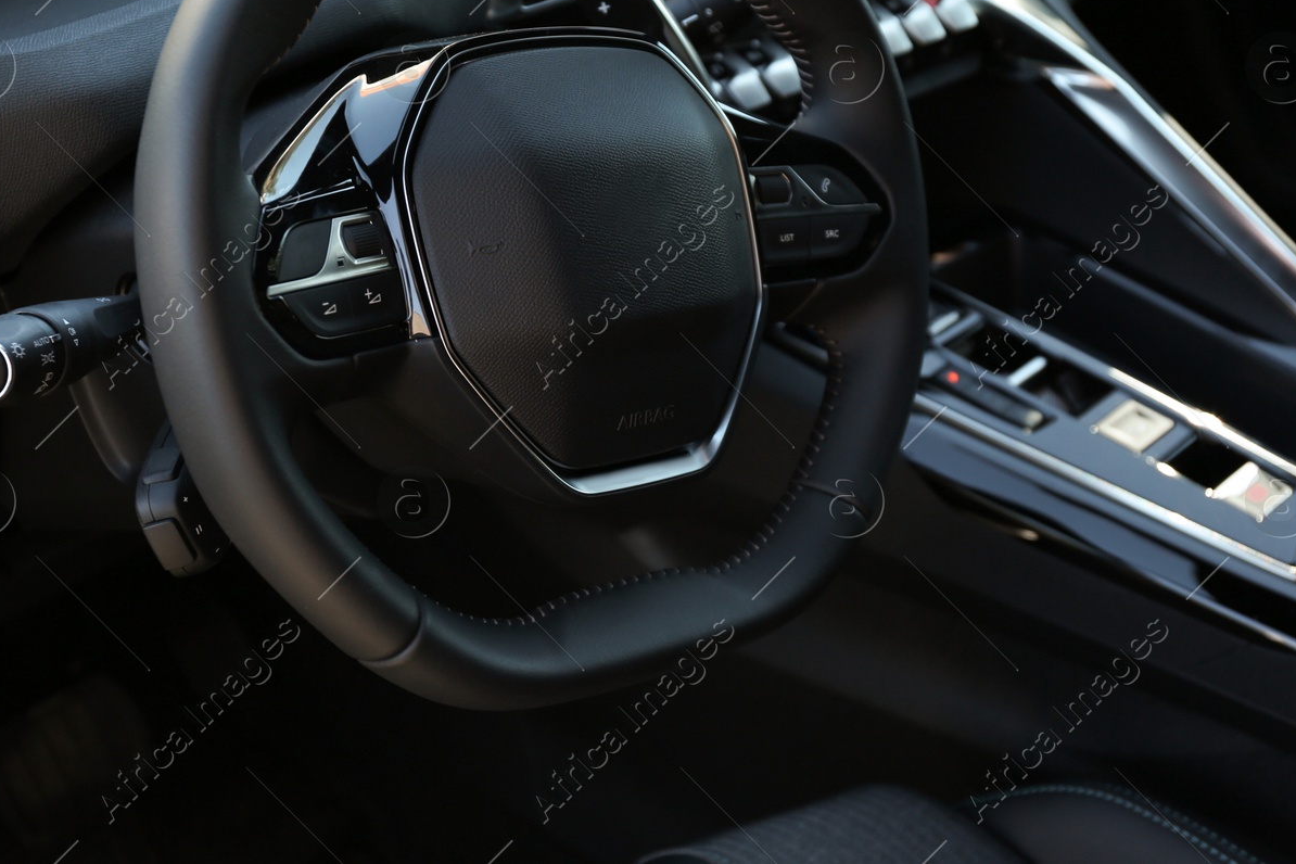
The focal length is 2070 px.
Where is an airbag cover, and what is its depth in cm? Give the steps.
Location: (586, 248)
Opposite edges: (520, 47), (652, 456)
Apparent size = √((652 − 520)² + (456 − 47)²) = 430 px
Real size ≈ 15.9 cm
Depth = focal length × real size / apparent size = 2070 × 15.9 / 430 = 76.5 cm
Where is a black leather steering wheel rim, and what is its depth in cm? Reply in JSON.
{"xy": [227, 204], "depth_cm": 68.3}
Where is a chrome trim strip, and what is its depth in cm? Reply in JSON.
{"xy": [1260, 261], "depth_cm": 103.4}
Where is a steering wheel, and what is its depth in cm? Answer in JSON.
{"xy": [546, 232], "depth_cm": 74.9}
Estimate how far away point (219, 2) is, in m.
0.676
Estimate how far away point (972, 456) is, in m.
0.946
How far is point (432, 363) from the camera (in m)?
0.745
